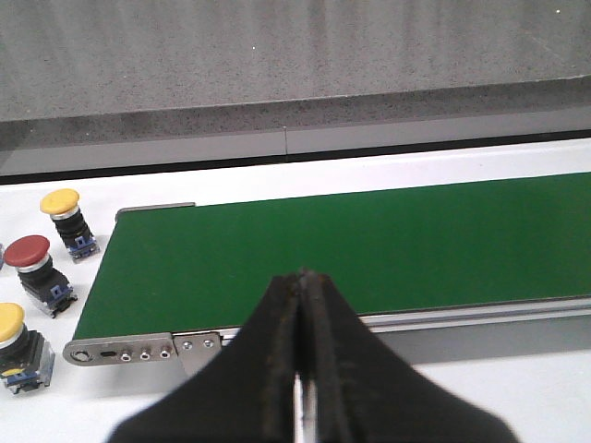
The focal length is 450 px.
**will need to grip the yellow-capped button at pixel (x=60, y=202), how wide is it
Give it in centimeters. Roughly is fine.**
about 4 centimeters

**Please tell me whether the metal frame rail at pixel (x=138, y=348) or the yellow-capped button at pixel (x=60, y=202) is farther from the camera.**
the yellow-capped button

